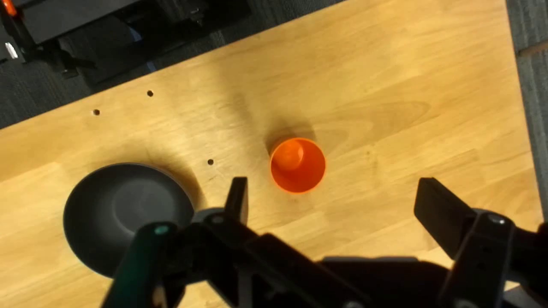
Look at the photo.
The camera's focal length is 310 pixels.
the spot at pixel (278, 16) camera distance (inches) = 45.5
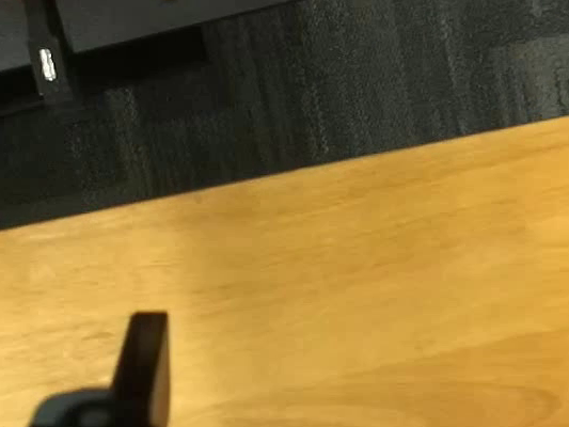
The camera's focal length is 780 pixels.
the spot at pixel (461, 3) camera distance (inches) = 51.4
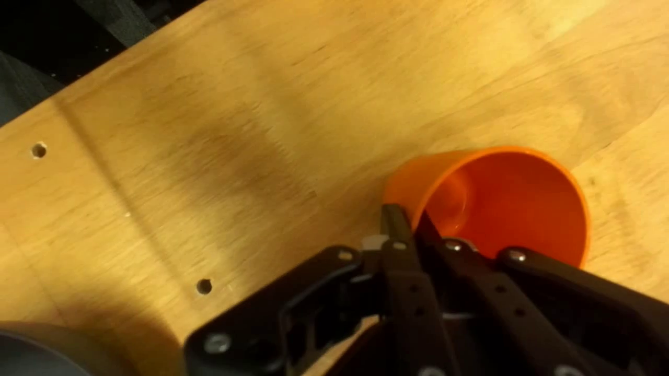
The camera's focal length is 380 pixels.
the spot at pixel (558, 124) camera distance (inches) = 9.6
